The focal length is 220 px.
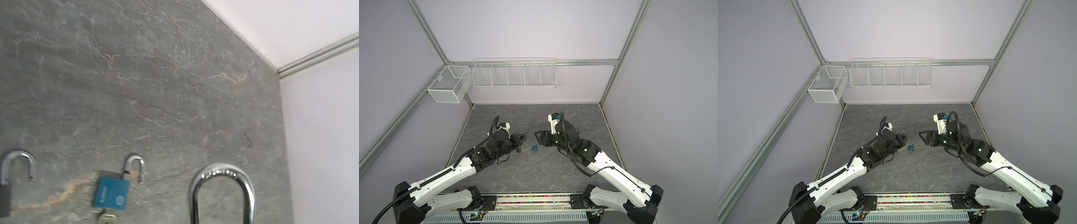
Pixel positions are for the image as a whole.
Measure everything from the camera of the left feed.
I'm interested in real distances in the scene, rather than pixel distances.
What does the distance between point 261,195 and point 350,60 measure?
1.651 ft

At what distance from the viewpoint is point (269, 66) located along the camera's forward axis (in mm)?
737

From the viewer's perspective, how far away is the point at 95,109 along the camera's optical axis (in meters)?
0.319

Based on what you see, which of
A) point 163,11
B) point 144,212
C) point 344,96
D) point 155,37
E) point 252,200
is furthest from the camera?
point 344,96

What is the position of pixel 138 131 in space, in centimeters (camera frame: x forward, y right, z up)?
(35.0, -5.7, -2.9)

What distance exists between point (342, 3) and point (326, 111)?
0.290 meters

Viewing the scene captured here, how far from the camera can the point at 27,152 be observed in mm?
262

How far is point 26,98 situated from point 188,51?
29.7cm

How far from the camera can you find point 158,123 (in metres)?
0.376

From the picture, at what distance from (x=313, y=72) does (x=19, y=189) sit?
81.0cm

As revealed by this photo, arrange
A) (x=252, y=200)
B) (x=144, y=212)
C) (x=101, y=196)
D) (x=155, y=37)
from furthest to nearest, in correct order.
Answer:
(x=155, y=37), (x=144, y=212), (x=101, y=196), (x=252, y=200)

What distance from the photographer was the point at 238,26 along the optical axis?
65.2 cm

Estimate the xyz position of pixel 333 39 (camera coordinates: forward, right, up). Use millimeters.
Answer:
(668, 504, 222)

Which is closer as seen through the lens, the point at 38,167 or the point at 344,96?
the point at 38,167

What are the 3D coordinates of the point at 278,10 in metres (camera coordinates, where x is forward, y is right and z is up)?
(0.606, 0.281, 0.265)

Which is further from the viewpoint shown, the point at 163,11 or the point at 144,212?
the point at 163,11

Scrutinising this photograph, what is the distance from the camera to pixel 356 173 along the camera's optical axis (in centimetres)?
53.9

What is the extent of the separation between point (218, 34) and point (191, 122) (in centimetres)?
26.4

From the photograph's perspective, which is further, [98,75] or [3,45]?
[98,75]

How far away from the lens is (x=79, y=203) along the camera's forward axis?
0.901 ft

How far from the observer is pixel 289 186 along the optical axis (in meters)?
0.614

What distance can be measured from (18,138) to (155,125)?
0.171 meters

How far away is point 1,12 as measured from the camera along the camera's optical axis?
0.946 feet
